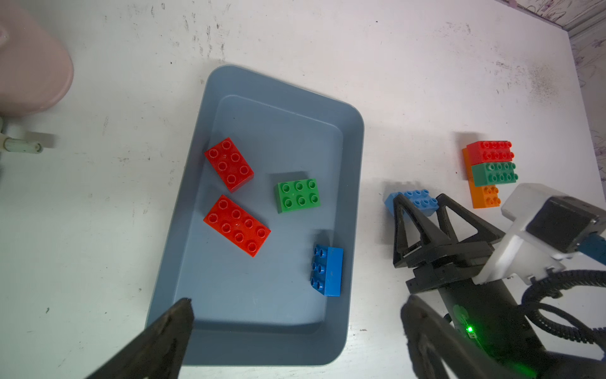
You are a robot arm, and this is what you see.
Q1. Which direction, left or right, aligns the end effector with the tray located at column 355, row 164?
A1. For alignment with the tray located at column 355, row 164, the direction of travel is right.

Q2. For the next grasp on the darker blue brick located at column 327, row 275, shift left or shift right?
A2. From the hand's current position, the darker blue brick located at column 327, row 275 is to the right.

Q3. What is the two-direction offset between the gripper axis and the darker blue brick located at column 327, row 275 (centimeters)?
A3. The sideways and vertical offset from the gripper's axis to the darker blue brick located at column 327, row 275 is 3.0 cm right and 9.6 cm down.

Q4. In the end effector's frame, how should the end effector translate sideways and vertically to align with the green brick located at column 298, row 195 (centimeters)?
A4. In the end effector's frame, pointing the fingers straight at the green brick located at column 298, row 195 calls for a shift of 0.2 cm left and 3.1 cm down.

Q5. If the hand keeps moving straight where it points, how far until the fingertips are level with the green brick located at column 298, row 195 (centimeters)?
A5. To be level with the green brick located at column 298, row 195, the gripper must still advance 15.3 cm.

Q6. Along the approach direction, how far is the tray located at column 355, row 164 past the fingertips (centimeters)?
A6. Depth-wise, along the approach, the tray located at column 355, row 164 lies in front of the fingers by 19.2 cm.

